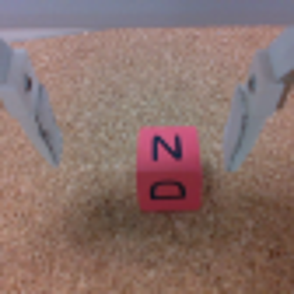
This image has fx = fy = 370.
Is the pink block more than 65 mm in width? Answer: No.
